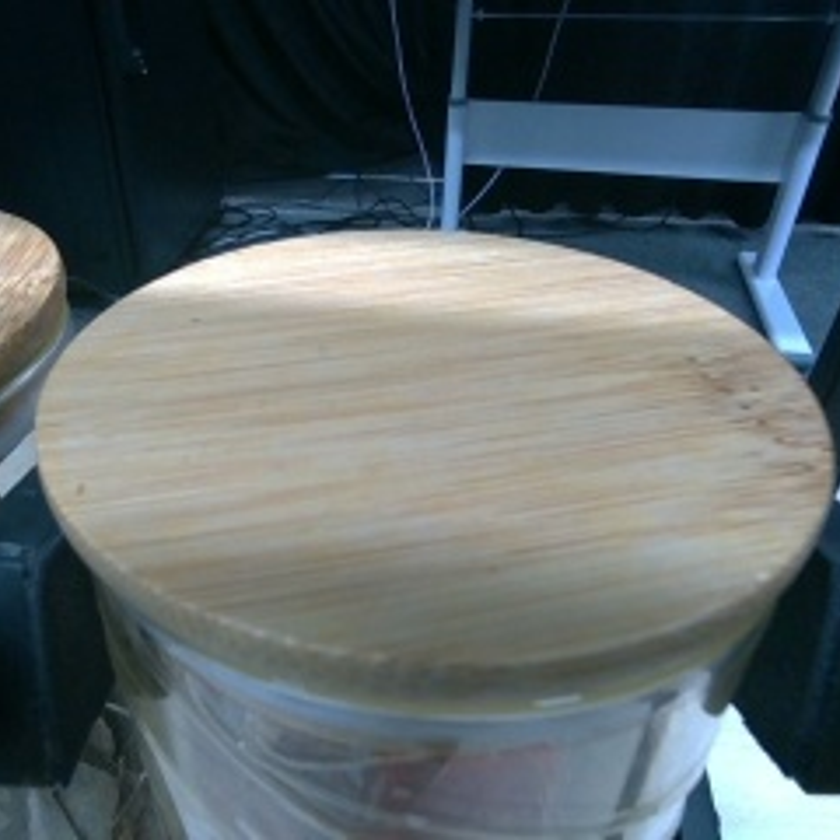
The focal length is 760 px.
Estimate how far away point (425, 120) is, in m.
1.879
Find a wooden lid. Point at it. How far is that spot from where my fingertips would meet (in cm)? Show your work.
Where the fingertips would meet: at (391, 463), depth ≈ 11.2 cm
Wooden lid: at (439, 463), depth ≈ 6.6 cm
Ahead = object depth − fingertip depth = 6.6 − 11.2 = -4.6 cm
Right of the fingertips ≈ 0.1 cm
Down from the fingertips ≈ -0.3 cm
Straight-line distance = √(ahead² + right² + down²) = √((-4.6)² + 0.1² + (-0.3)²) = 4.6 cm
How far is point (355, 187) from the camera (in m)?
2.111
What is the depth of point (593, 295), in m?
0.090
